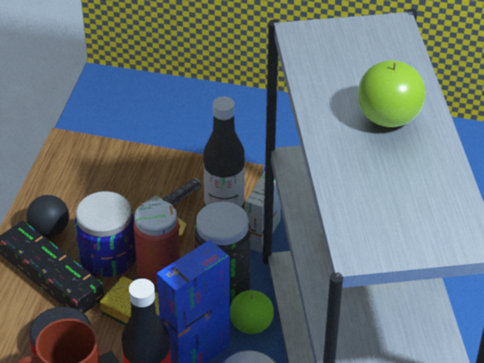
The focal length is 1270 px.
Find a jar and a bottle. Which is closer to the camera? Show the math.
Jar: pixel (105, 234), depth: about 177.8 cm
Bottle: pixel (144, 328), depth: about 155.6 cm
Compare the depths: 155.6 < 177.8
Closer to the camera: bottle
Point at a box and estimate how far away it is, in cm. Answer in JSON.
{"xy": [196, 304], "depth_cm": 163.2}
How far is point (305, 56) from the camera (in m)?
1.511
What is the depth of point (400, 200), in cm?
134.2
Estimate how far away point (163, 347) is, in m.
1.581
